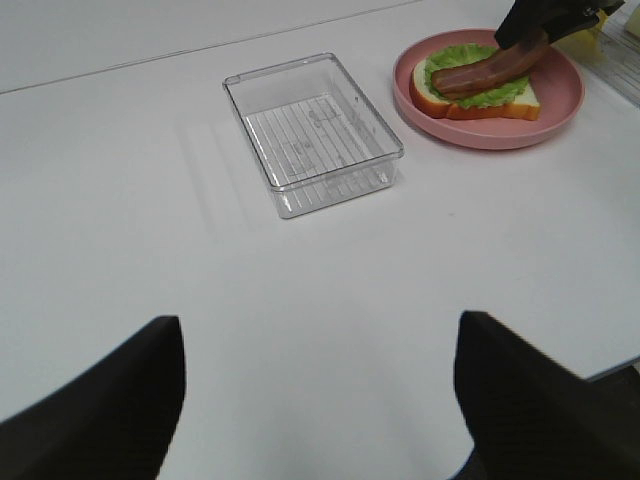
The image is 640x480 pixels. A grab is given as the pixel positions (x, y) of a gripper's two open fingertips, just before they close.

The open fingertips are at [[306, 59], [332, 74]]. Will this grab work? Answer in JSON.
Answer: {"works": false, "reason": "finger_hits_object"}

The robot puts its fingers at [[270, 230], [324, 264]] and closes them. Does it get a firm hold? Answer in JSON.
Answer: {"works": false, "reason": "misses"}

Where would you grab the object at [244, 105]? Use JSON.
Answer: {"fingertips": [[240, 160], [268, 152]]}

